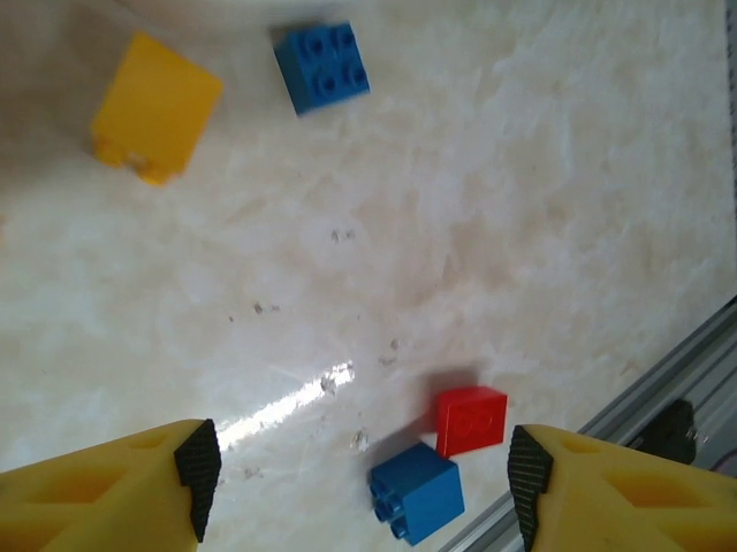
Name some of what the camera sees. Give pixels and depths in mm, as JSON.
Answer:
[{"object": "blue brick", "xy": [417, 491], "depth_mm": 234}, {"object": "red brick", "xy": [470, 420], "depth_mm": 262}]

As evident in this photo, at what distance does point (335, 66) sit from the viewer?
0.200m

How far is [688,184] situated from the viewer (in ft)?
1.320

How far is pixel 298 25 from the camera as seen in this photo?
210 millimetres

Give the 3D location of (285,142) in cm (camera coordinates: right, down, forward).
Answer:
(-3.6, -6.5, 21.2)

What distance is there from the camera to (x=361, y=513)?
0.256 metres

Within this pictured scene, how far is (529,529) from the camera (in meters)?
0.085

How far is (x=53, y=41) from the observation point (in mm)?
164

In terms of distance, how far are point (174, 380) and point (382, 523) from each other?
15.3 cm

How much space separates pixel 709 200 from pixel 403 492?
0.410 m

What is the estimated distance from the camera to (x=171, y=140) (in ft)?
0.522

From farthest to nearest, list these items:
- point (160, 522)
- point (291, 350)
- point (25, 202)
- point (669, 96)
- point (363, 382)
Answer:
point (669, 96)
point (363, 382)
point (291, 350)
point (25, 202)
point (160, 522)

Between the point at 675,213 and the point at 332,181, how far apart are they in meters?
0.339

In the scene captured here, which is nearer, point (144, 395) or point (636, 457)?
point (636, 457)

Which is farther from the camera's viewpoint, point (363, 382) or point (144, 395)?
point (363, 382)

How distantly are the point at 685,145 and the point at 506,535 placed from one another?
0.361 metres

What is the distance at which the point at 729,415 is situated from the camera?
49.6cm

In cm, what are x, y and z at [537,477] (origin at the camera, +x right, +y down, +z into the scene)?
(3.2, 3.6, 8.1)
